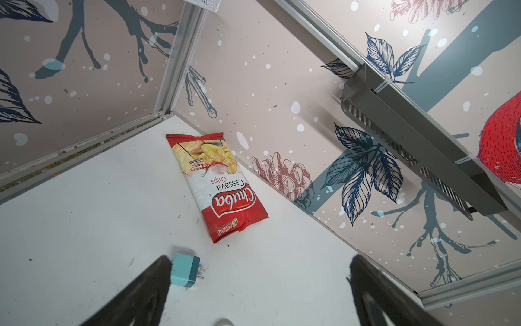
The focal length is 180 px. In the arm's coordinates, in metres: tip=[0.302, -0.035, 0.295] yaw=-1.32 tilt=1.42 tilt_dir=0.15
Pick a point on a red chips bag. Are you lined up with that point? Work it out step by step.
Red chips bag: at (230, 206)
Where the gripper would land if lowered straight down: below the image
Gap right in the image ≈ 0.085 m
Gap up in the image ≈ 0.238 m
Image right, in the arm's axes = (cos(yaw), sin(yaw)) = (cos(-1.32), sin(-1.32)) = (0.248, -0.969)
Image up, in the arm's axes = (-sin(yaw), cos(yaw)) = (0.969, 0.248)
Move = gap right · image right + gap up · image up = 0.085 · (0.248, -0.969) + 0.238 · (0.969, 0.248) = (0.252, -0.023) m
Target = tip + move = (0.302, -0.035) + (0.252, -0.023) = (0.554, -0.058) m
Distance to move = √(0.252² + (-0.023)²) = 0.253 m
Lined up (within 0.02 m)? 0.253 ≥ 0.02, so no
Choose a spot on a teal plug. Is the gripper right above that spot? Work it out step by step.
Teal plug: at (183, 275)
Where the gripper would land if lowered straight down: below the image
Gap right in the image ≈ 0.025 m
Gap up in the image ≈ 0.089 m
Image right, in the arm's axes = (cos(yaw), sin(yaw)) = (cos(-1.32), sin(-1.32)) = (0.248, -0.969)
Image up, in the arm's axes = (-sin(yaw), cos(yaw)) = (0.969, 0.248)
Move = gap right · image right + gap up · image up = 0.025 · (0.248, -0.969) + 0.089 · (0.969, 0.248) = (0.092, -0.002) m
Target = tip + move = (0.302, -0.035) + (0.092, -0.002) = (0.394, -0.037) m
Distance to move = √(0.092² + (-0.002)²) = 0.092 m
Lined up (within 0.02 m)? 0.092 ≥ 0.02, so no
